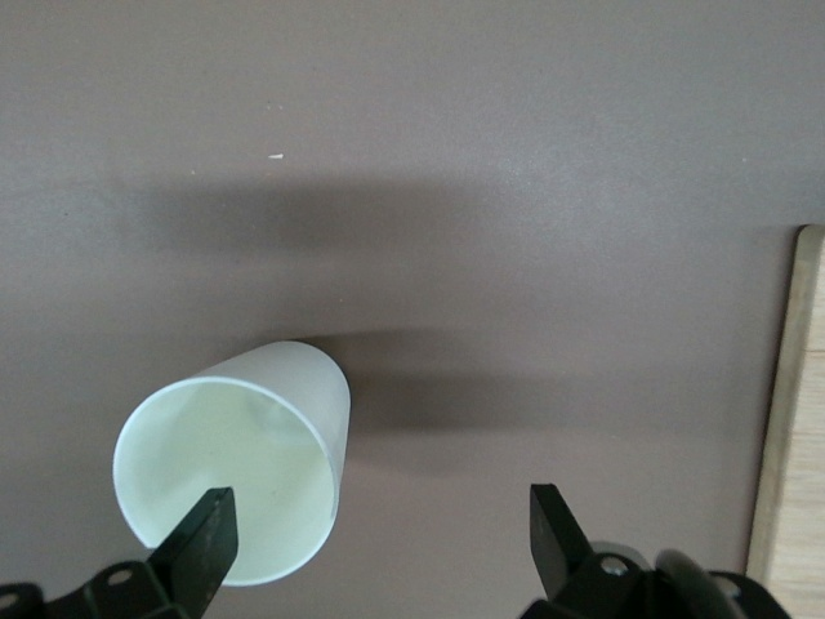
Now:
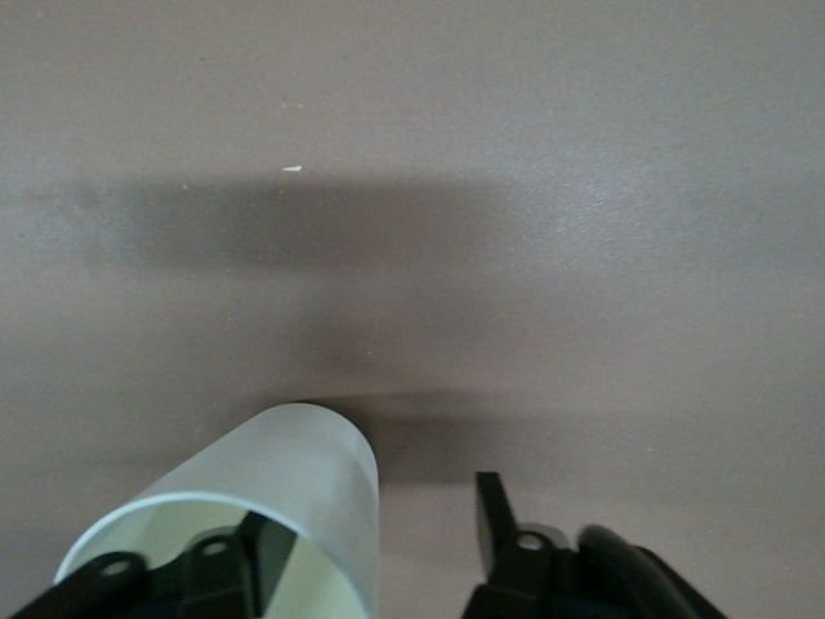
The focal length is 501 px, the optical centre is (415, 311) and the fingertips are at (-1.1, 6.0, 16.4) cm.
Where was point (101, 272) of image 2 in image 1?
[128, 242]
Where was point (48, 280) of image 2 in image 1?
[87, 249]
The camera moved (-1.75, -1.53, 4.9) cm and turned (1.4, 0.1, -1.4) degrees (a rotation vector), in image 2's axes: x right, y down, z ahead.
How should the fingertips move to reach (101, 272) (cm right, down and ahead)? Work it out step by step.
Match in image 1: (128, 242)
Lens distortion: small
Corrected for the turn = (128, 242) rotated by (-1.4, -0.1, 1.4) degrees = (129, 247)
Parallax in x = 129 - 101 = 28 px
Pixels from centre = 129 - 415 = -286 px
Depth = (focal length * move right - pixels from centre * move ahead) / parallax = (501 * (-1.75) - (-286) * 4.9) / 28 = (-876.75 - (-1401.4)) / 28 = 524.65 / 28 = 18.7 cm
Right of the camera: about -11.9 cm
Down from the camera: about -1.5 cm
From the fingertips = (right, down, depth) - fingertips = (-11.9, -1.5, 18.7) - (-1.1, 6.0, 16.4) = (-10.8, -7.5, 2.3) cm
Between the fingers? no
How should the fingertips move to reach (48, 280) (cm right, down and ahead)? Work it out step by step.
Match in image 1: (87, 249)
Lens distortion: small
Corrected for the turn = (87, 249) rotated by (-1.4, -0.1, 1.4) degrees = (88, 253)
Parallax in x = 88 - 48 = 40 px
Pixels from centre = 88 - 415 = -327 px
Depth = (focal length * move right - pixels from centre * move ahead) / parallax = (501 * (-1.75) - (-327) * 4.9) / 40 = (-876.75 - (-1602.3)) / 40 = 725.55 / 40 = 18.1 cm
Right of the camera: about -13.5 cm
Down from the camera: about -1.1 cm
From the fingertips = (right, down, depth) - fingertips = (-13.5, -1.1, 18.1) - (-1.1, 6.0, 16.4) = (-12.4, -7.1, 1.7) cm
Between the fingers? no
